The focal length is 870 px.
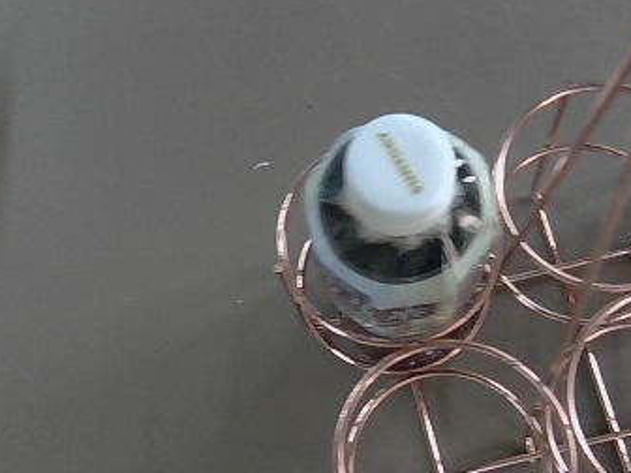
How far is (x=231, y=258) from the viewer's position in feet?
1.496

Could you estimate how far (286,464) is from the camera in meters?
0.421

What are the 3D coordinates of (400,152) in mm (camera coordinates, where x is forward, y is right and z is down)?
(286, 28, -27)

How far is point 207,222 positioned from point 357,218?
0.607 feet

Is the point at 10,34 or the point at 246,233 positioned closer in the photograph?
the point at 246,233

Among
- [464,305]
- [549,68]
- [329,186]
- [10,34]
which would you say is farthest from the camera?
[10,34]

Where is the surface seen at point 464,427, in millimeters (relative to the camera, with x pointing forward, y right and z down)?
(418, 73, 93)

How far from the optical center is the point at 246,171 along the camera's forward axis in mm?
470

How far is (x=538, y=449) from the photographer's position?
1.346 ft

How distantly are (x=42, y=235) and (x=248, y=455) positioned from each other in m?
0.161

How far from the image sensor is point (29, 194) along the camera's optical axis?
0.477 m

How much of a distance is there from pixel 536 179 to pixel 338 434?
165 mm

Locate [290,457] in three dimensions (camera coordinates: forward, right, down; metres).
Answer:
(0.422, -0.013, 0.108)

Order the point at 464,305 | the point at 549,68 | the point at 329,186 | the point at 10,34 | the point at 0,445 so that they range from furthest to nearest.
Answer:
the point at 10,34, the point at 549,68, the point at 0,445, the point at 464,305, the point at 329,186

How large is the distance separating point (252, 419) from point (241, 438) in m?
0.011

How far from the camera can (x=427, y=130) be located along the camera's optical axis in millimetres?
289

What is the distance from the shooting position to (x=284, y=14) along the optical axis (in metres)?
0.496

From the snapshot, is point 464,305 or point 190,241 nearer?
point 464,305

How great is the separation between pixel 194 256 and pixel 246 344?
0.181ft

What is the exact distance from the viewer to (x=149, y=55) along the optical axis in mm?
496

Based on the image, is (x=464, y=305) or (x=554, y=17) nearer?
(x=464, y=305)

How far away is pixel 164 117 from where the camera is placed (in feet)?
1.587

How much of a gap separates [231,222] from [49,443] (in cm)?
14.5
